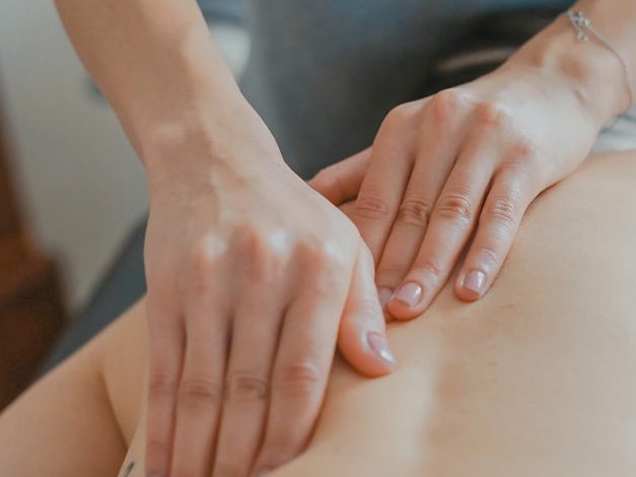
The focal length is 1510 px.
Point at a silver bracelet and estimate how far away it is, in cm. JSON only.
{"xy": [582, 37], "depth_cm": 71.4}
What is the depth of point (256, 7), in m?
0.825
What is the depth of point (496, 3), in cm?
80.4
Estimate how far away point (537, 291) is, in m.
0.562
